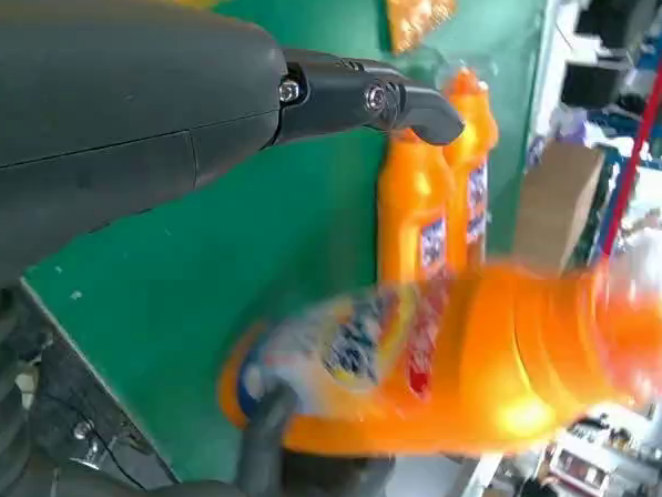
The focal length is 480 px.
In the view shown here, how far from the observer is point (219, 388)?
1.201 feet

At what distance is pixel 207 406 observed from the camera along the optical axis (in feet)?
1.198

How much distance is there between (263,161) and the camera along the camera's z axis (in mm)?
331

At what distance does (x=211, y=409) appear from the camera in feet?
1.213
